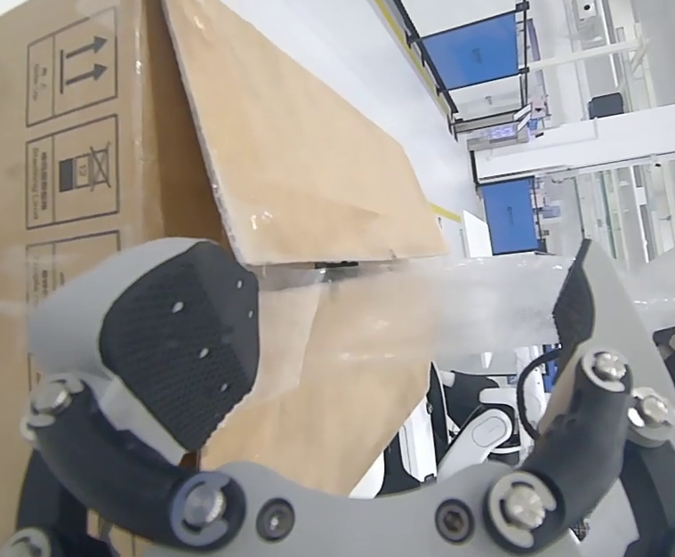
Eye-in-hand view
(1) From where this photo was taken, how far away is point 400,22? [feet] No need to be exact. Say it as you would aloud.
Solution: Twelve feet.
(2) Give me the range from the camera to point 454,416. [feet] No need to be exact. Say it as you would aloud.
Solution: Seven feet.
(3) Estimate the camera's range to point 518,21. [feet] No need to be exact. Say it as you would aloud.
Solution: Twelve feet.
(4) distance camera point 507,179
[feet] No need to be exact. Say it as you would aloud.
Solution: Twenty-five feet.
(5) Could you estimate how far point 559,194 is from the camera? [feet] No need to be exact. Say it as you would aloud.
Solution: Twenty-six feet.
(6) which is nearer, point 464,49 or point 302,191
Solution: Point 302,191.
